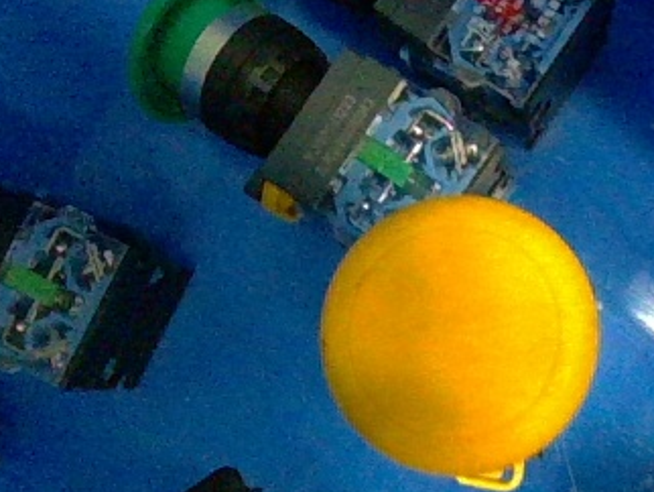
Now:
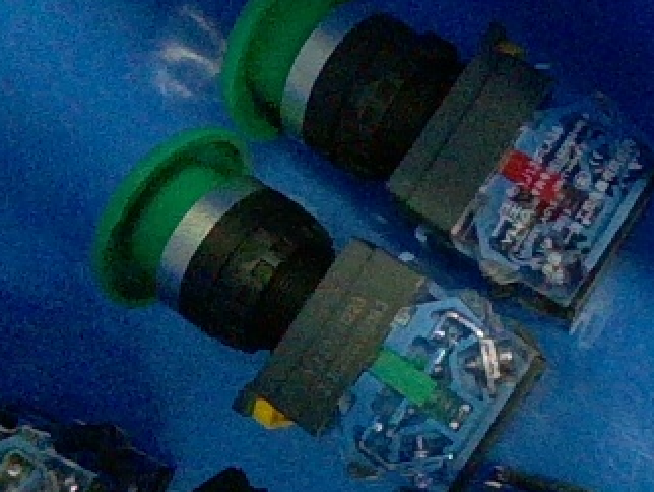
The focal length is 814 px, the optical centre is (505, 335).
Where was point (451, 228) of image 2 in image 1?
[428, 41]
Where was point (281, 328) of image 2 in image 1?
[285, 127]
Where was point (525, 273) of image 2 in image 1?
[489, 77]
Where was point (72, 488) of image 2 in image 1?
[109, 259]
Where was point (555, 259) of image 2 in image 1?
[514, 64]
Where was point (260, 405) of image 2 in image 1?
[267, 187]
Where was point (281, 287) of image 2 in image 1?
[285, 94]
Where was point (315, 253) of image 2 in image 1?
[314, 64]
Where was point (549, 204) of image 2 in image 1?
[510, 19]
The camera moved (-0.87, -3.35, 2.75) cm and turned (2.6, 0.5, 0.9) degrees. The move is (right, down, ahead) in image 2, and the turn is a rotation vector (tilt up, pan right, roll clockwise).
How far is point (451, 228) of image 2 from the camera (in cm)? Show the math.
In image 1: (428, 41)
Lens distortion: small
With the camera's turn undone = (428, 41) rotated by (-2.6, -0.5, -0.9) degrees = (418, 83)
Shift in y = 83 - 228 = -145 px
Pixels from centre = 83 - 335 = -252 px
Depth = (focal length * move down - pixels from centre * move ahead) / shift = (814 * (-3.35) - (-252) * 2.75) / (-145) = (-2726.9 - (-693)) / (-145) = -2033.9 / (-145) = 14.0 cm
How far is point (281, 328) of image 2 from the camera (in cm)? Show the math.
In image 1: (285, 127)
Lens distortion: small
With the camera's turn undone = (285, 127) rotated by (-2.6, -0.5, -0.9) degrees = (277, 169)
Shift in y = 169 - 328 = -159 px
Pixels from centre = 169 - 335 = -166 px
Depth = (focal length * move down - pixels from centre * move ahead) / shift = (814 * (-3.35) - (-166) * 2.75) / (-159) = (-2726.9 - (-456.5)) / (-159) = -2270.4 / (-159) = 14.3 cm
